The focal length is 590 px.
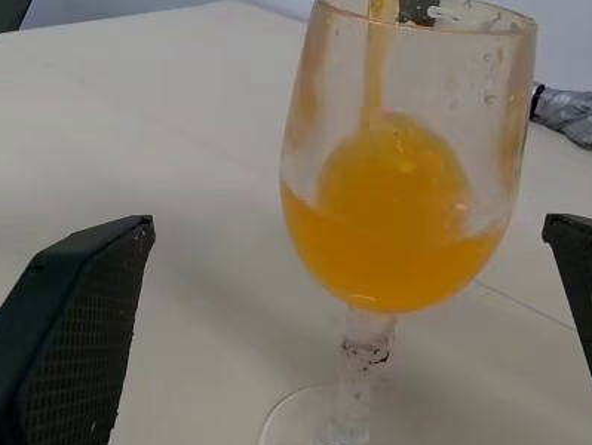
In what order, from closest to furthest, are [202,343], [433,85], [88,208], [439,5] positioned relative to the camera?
1. [433,85]
2. [439,5]
3. [202,343]
4. [88,208]

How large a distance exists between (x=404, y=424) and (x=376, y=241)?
0.13m

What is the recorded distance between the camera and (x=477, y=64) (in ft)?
0.44

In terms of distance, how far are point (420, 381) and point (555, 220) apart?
18.8cm

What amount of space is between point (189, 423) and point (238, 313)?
67mm

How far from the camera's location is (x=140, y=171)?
41.0cm

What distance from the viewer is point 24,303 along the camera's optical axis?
2.73 inches

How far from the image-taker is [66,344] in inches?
2.70

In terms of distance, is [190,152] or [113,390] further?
[190,152]

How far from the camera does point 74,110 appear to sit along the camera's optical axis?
1.580ft

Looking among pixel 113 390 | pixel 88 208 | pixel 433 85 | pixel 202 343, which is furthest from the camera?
pixel 88 208

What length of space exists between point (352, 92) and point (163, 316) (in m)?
0.19

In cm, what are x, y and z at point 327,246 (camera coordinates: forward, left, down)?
(16.6, -0.9, 0.7)

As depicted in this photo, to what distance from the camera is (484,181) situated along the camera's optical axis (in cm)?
15.3

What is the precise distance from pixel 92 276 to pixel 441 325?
257 millimetres

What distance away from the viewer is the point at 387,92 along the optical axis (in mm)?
141

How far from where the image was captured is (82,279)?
0.242ft

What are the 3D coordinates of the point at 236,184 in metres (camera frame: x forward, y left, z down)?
(0.410, 0.042, -0.027)

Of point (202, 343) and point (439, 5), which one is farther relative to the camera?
point (202, 343)

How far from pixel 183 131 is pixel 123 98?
0.08m

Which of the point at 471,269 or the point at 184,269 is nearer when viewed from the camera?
the point at 471,269

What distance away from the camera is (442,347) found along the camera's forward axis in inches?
11.66

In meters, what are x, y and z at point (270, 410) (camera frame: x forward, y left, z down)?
(0.255, 0.011, 0.080)
